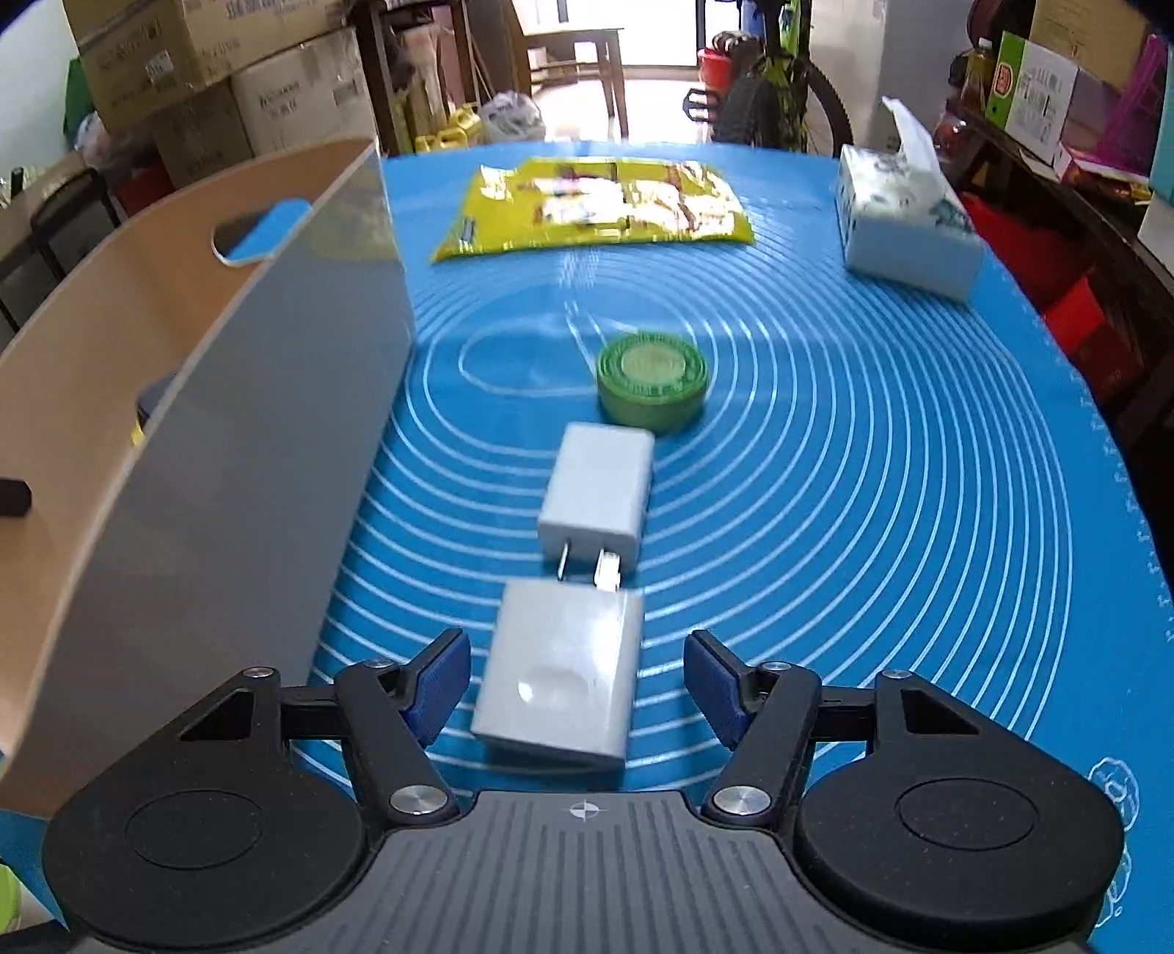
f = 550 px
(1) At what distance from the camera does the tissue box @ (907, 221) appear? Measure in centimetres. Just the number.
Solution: 25.6
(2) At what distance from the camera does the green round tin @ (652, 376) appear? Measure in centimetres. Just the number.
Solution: 22.7
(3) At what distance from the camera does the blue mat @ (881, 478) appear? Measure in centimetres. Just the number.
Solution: 21.2
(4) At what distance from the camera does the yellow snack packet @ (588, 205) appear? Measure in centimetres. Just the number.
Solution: 34.9
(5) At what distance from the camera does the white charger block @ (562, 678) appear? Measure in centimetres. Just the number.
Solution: 15.1
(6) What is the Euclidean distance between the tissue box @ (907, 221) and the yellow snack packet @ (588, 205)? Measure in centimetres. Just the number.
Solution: 21.9
